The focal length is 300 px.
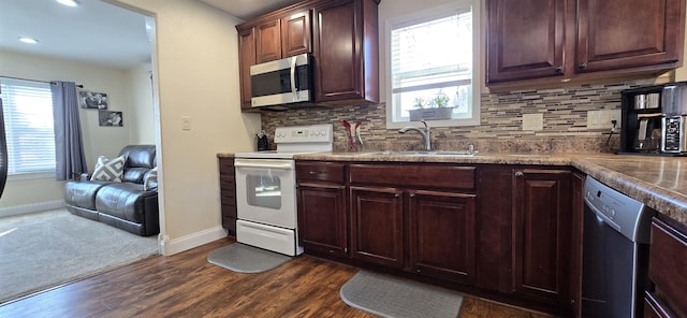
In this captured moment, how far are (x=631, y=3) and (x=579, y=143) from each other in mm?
805

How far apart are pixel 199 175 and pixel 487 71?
2.55m

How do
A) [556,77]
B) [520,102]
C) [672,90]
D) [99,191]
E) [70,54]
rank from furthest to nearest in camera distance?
[70,54], [99,191], [520,102], [556,77], [672,90]

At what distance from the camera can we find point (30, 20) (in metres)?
3.22

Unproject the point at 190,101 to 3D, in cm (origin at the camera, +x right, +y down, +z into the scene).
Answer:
(-138, -52, 271)

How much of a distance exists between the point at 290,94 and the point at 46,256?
8.19ft

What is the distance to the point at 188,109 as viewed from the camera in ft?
8.85

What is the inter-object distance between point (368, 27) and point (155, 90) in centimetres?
184

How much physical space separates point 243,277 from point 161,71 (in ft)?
5.87

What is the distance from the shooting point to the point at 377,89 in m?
2.59

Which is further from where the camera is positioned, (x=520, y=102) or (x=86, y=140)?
(x=86, y=140)

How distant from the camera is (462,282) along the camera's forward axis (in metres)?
1.79

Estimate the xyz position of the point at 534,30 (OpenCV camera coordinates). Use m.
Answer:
(1.13, -0.76, 1.78)

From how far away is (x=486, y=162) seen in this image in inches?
65.6

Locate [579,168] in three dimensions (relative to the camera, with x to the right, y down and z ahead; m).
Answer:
(1.04, 0.04, 1.33)

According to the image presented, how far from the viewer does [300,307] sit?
173 cm

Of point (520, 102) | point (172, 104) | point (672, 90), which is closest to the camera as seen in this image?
point (672, 90)

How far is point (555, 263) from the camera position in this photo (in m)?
1.55

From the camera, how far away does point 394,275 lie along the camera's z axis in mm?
2100

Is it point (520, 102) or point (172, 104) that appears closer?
point (520, 102)

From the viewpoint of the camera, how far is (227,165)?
2928mm

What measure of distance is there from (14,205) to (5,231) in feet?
3.97

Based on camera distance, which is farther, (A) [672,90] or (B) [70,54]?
(B) [70,54]
